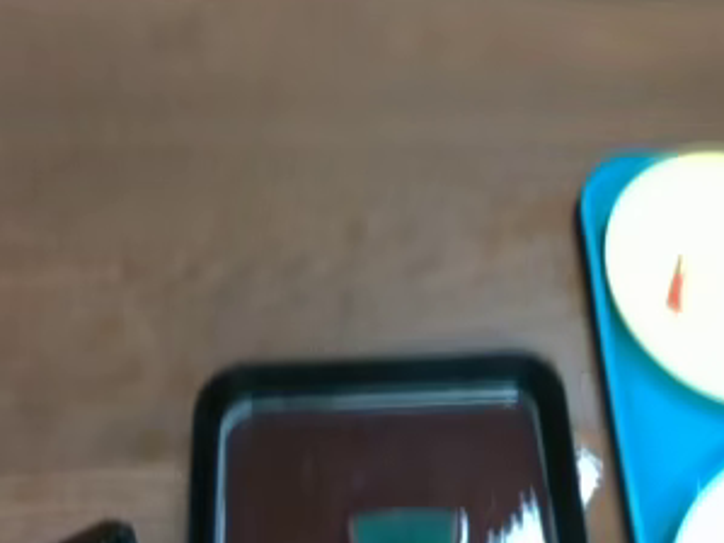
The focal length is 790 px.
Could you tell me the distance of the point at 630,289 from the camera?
1.536 feet

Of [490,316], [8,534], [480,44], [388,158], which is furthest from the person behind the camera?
[480,44]

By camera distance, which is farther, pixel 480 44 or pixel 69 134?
pixel 480 44

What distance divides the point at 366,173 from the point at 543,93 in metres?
0.148

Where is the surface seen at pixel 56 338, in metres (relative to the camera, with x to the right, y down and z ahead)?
(-0.160, 0.036, 0.465)

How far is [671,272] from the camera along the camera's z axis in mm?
480

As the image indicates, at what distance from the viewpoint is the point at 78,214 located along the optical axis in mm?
505

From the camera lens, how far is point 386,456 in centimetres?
42.5

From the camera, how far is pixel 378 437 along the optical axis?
0.431m

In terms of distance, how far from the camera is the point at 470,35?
58.9cm

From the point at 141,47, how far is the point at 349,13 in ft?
0.474

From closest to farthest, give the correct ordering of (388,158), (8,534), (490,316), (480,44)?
(8,534)
(490,316)
(388,158)
(480,44)

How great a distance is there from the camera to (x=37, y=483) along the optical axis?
0.425 meters

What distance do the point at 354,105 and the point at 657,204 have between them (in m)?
0.216

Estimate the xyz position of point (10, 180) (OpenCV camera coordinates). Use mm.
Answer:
(-202, -53, 516)

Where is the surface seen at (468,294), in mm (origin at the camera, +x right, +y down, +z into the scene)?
(66, 14, 478)

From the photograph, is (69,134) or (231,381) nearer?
(231,381)

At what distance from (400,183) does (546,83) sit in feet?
0.467

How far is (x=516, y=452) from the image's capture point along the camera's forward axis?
1.394 feet

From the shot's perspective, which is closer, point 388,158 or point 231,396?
point 231,396

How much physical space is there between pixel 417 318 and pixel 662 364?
0.148 metres

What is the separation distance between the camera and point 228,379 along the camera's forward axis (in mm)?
439

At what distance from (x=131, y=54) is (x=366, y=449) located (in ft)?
1.040
